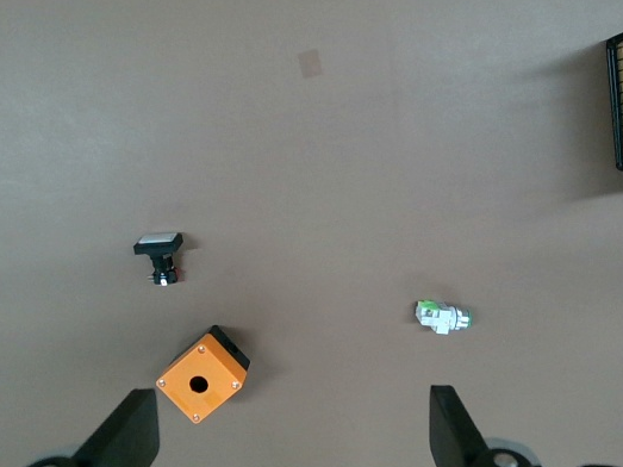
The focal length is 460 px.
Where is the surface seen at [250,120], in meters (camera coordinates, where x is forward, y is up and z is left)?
(0.551, 0.135, 0.072)

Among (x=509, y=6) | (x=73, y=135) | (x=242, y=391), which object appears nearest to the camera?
(x=509, y=6)

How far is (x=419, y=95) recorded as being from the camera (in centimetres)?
53.9

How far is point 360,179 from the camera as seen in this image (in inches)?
22.02

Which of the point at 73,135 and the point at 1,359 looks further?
the point at 1,359

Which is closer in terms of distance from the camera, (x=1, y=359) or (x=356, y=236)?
(x=356, y=236)

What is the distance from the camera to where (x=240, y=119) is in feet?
1.810

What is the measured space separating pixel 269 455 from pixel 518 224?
44.8cm

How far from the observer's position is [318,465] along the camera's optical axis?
633mm

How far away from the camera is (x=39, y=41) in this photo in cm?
54.2

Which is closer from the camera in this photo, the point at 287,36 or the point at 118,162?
the point at 287,36

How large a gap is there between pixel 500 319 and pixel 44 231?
0.589m

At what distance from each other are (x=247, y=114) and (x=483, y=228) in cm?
31.9

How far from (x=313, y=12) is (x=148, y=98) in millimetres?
220

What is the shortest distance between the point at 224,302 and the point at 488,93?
413 mm

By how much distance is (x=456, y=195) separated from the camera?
1.834 feet

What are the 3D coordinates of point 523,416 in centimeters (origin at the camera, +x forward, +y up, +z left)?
(61.0, -24.4, -28.4)

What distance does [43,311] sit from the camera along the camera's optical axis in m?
0.605

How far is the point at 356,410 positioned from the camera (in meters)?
0.616

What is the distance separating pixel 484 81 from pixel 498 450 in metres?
0.507

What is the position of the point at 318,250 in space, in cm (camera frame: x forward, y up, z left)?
(57.7, -2.1, -0.9)

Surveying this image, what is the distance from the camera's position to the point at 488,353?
595 mm

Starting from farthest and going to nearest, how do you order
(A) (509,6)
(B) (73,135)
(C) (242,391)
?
(C) (242,391) → (B) (73,135) → (A) (509,6)
